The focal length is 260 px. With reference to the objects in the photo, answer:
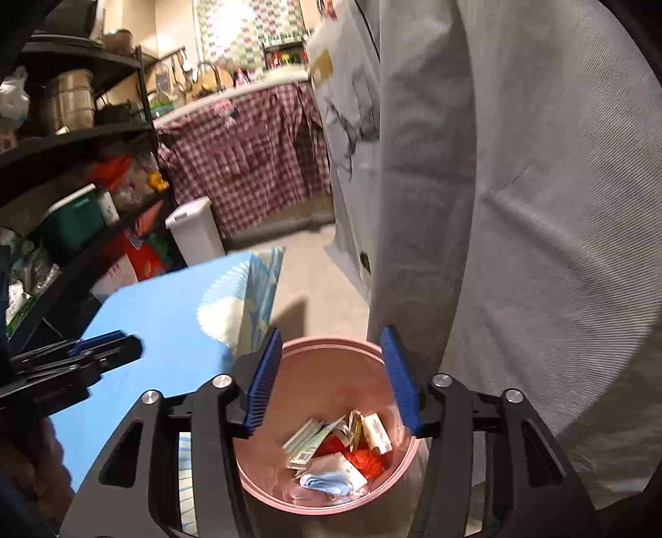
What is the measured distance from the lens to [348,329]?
0.75 meters

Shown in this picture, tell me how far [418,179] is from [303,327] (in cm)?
64.3

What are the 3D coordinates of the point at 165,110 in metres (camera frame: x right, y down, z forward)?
(-1.078, -1.047, 1.138)

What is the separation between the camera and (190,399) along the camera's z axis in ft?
0.22

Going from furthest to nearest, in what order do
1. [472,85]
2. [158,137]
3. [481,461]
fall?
1. [158,137]
2. [481,461]
3. [472,85]

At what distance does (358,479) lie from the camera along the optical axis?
34.2 centimetres

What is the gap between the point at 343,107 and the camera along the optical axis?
1.252 feet

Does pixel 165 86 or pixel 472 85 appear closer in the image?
pixel 472 85

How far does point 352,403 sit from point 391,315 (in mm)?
189

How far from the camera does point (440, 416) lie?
64 millimetres

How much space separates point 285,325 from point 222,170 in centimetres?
81.3

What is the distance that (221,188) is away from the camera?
1.12 m

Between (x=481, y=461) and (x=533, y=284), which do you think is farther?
(x=481, y=461)

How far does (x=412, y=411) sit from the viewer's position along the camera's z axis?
0.07 meters

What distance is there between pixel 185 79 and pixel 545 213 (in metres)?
2.03

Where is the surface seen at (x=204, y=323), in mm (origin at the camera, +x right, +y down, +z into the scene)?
(-209, 85, 377)

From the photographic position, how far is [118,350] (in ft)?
0.40

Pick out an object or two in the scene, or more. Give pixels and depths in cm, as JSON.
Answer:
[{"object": "blue face mask", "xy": [325, 483], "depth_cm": 31.9}, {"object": "bin", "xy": [331, 340], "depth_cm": 35.8}]
